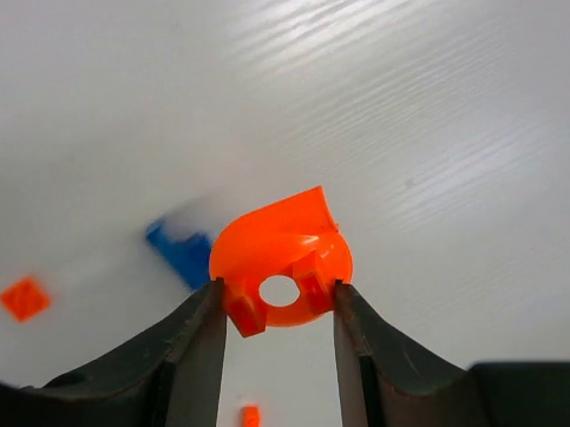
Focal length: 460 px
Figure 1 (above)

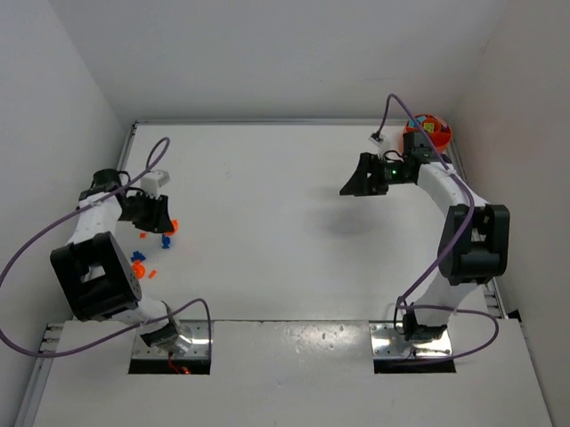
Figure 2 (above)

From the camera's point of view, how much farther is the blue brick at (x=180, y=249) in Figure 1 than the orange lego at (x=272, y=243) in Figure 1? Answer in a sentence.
The additional distance from the camera to the blue brick at (x=180, y=249) in Figure 1, beyond the orange lego at (x=272, y=243) in Figure 1, is 3.1 inches.
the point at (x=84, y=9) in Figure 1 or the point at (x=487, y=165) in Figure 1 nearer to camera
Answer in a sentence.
Weighing the point at (x=84, y=9) in Figure 1 against the point at (x=487, y=165) in Figure 1 for camera distance, the nearer is the point at (x=84, y=9) in Figure 1.
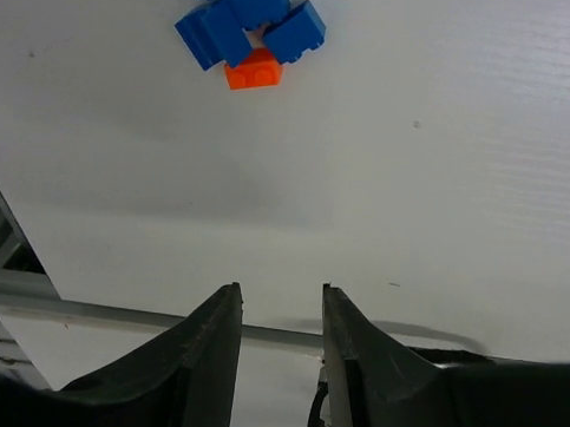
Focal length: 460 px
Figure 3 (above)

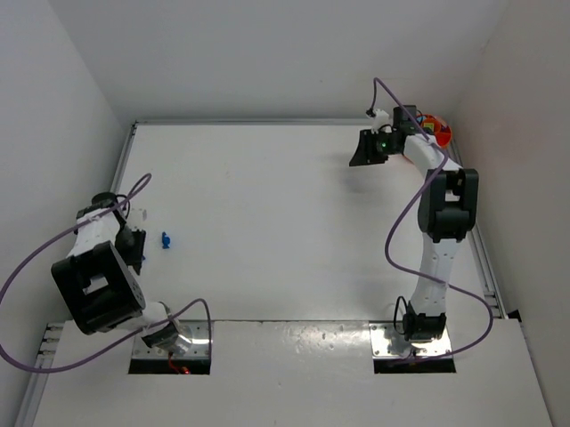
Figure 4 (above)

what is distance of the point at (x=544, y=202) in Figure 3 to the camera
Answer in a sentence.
The point at (x=544, y=202) in Figure 3 is at a depth of 6.7 inches.
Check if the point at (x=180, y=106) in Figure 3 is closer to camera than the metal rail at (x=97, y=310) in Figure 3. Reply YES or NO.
YES
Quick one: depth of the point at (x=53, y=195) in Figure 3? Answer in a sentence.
The camera depth at the point at (x=53, y=195) in Figure 3 is 8.1 inches.
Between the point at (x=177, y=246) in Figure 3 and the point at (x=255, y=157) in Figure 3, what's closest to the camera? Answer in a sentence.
Out of the point at (x=177, y=246) in Figure 3 and the point at (x=255, y=157) in Figure 3, closest to the camera is the point at (x=255, y=157) in Figure 3.
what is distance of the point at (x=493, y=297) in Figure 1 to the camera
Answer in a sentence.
In camera coordinates, the point at (x=493, y=297) in Figure 1 has a depth of 10.5 inches.
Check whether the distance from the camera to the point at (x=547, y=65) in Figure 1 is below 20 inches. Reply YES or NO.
YES
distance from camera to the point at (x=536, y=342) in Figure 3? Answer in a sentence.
The point at (x=536, y=342) in Figure 3 is at a depth of 9.2 inches.
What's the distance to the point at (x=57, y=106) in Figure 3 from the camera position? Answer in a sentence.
The point at (x=57, y=106) in Figure 3 is at a depth of 6.8 inches.
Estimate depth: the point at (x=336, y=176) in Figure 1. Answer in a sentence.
The depth of the point at (x=336, y=176) in Figure 1 is 9.0 inches.
